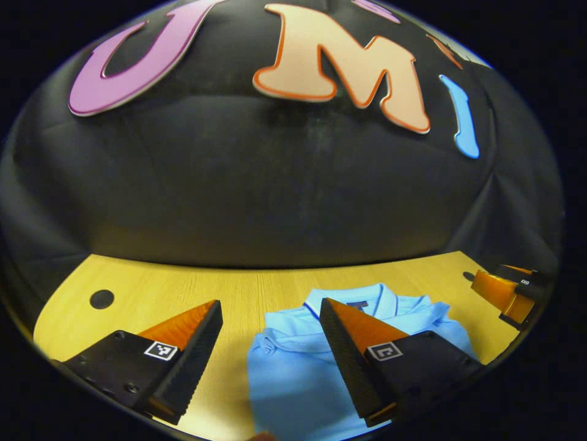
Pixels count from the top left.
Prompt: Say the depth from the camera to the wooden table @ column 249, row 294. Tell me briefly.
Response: Depth: 28.6 centimeters.

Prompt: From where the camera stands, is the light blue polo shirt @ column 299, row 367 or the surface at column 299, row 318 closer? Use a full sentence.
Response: The light blue polo shirt @ column 299, row 367 is in front.

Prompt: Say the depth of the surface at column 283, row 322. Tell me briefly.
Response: 22.7 centimeters, roughly.

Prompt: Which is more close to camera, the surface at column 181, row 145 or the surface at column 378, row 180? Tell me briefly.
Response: The surface at column 181, row 145, I think.

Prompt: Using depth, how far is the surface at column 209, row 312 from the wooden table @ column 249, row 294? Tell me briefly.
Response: roughly 18.9 centimeters

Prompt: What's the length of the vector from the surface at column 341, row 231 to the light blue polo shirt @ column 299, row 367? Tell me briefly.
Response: They're about 24.7 centimeters apart.

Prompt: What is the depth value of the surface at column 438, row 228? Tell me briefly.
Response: I'd estimate 40.0 centimeters.

